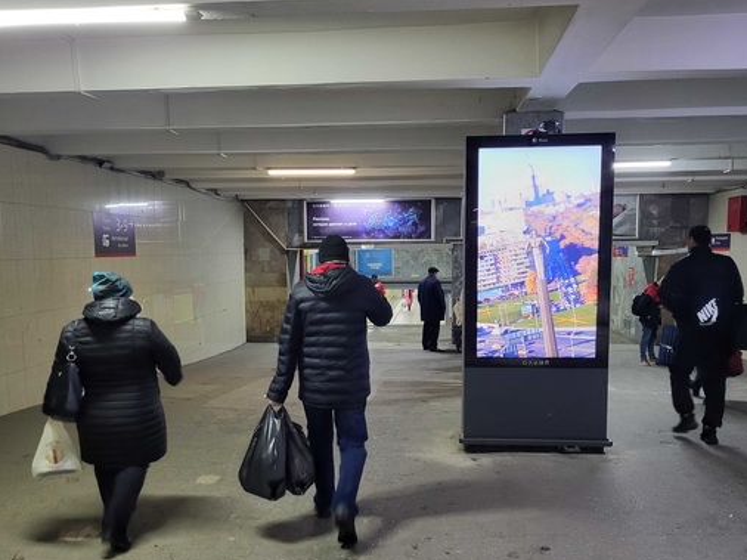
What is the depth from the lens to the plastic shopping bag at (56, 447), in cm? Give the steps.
Edges: (50, 417), (50, 475)
Actual size across the view: about 31.5 cm
Size in the image = 475 - 417 = 58 px
Focal length: about 660 px
Depth = focal length * actual size / size in the image = 660 * 31.5 / 58 = 358.4 cm
